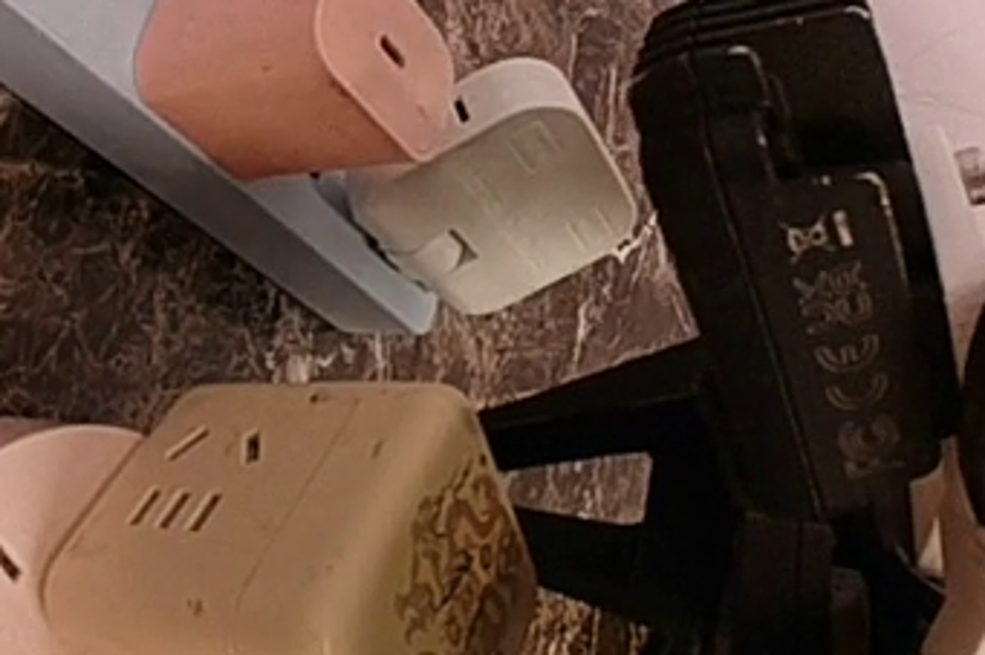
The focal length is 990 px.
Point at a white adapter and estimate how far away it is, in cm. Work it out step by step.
Pixel: (518, 203)
Endpoints: (387, 253), (596, 130)
Size in pixels = √((596 − 387)² + (253 − 130)²) = 243 px
True size ≈ 5.6 cm
Depth = focal length × true size / size in pixels = 990 × 5.6 / 243 = 22.8 cm
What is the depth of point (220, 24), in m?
0.15
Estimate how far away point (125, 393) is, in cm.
20.2
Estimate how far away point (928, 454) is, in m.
0.09
